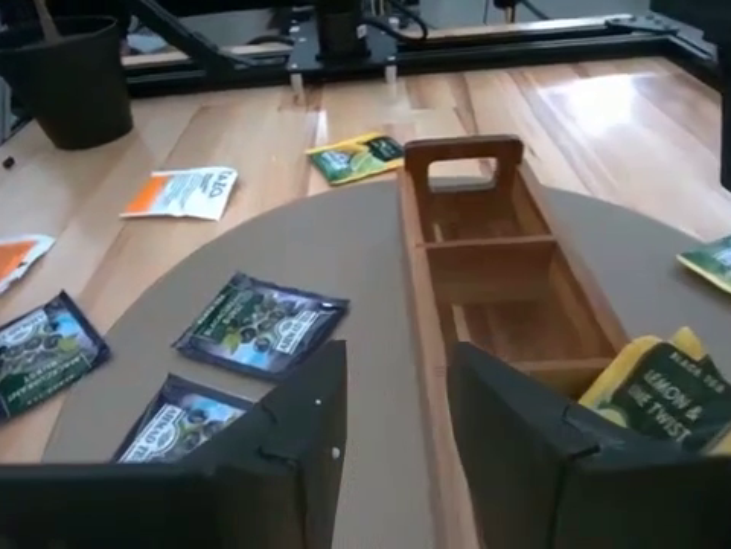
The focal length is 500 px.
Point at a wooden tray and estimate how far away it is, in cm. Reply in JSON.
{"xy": [506, 296], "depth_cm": 25.7}
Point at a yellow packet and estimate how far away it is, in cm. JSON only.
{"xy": [661, 394], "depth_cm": 15.0}
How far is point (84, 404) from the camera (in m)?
0.24
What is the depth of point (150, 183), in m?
0.41
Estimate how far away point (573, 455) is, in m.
0.06
